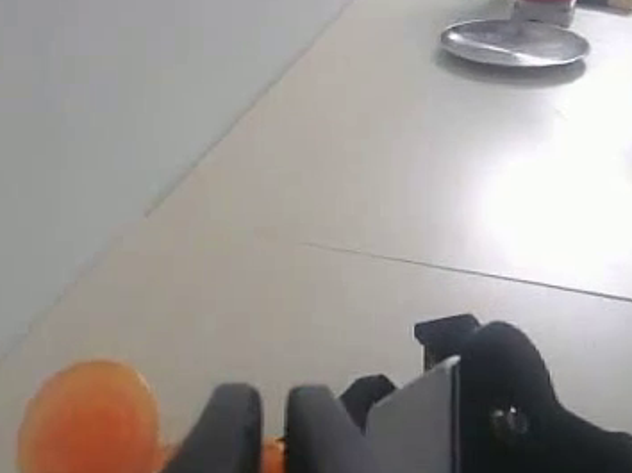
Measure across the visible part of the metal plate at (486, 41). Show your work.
Physical size ≈ 18.8 cm
Opposite edges: (441, 43), (588, 43)
Size in the image = 588 − 441 = 147 px
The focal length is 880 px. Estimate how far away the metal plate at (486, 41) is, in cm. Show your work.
Depth = focal length × physical size ÷ size in the image = 880 × 18.8 ÷ 147 = 112.5 cm
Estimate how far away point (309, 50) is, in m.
1.156
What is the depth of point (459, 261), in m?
0.718
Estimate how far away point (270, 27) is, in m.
1.007
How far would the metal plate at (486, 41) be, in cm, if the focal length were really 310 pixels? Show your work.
Depth = focal length × physical size ÷ size in the image = 310 × 18.8 ÷ 147 = 39.6 cm
